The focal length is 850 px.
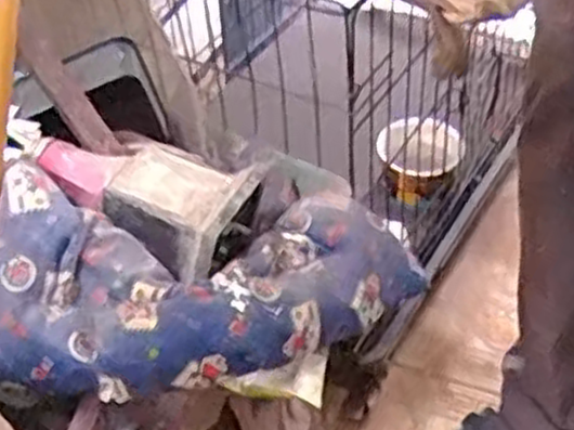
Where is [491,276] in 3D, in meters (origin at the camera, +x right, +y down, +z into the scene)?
(0.259, 0.078, 1.068)

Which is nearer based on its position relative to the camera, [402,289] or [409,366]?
[402,289]

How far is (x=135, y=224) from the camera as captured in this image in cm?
59.4

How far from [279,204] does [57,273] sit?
8.67 inches

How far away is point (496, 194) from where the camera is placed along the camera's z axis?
112.2cm

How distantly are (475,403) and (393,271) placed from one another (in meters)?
0.363

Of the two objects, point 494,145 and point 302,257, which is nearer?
point 302,257

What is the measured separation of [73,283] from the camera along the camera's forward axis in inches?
21.83

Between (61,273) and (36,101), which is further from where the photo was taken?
(36,101)

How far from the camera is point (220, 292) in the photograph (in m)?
0.543

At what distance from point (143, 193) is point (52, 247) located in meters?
0.078

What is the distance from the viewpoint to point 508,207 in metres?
1.111

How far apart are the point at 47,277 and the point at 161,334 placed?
87 millimetres

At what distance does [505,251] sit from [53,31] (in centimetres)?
62.4

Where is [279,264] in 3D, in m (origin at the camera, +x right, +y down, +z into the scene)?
(-0.005, 0.035, 0.591)

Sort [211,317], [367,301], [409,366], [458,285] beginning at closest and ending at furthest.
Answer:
[211,317], [367,301], [409,366], [458,285]

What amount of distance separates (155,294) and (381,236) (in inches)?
7.58

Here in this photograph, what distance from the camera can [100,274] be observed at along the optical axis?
55.3cm

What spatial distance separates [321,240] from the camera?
0.625m

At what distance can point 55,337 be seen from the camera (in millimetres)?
549

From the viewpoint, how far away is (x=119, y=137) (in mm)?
694

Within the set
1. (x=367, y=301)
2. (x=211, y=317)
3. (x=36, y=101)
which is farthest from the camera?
(x=36, y=101)

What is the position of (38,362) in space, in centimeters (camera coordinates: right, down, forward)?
(-15.8, 9.4, 54.3)
